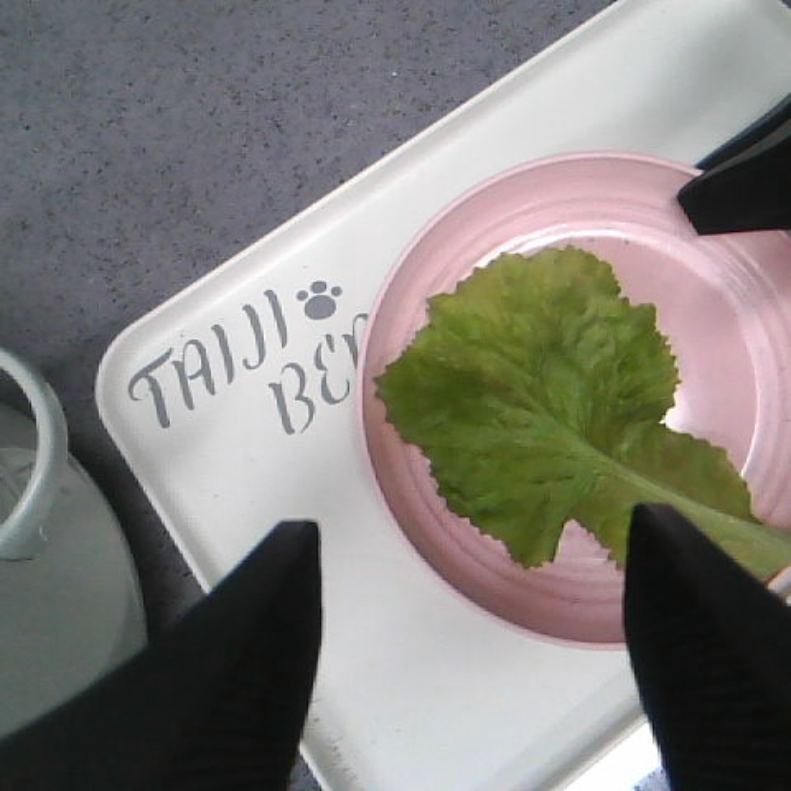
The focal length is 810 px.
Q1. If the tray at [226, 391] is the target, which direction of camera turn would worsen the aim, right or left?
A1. Right

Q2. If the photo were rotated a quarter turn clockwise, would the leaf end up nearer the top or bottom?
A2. Bottom

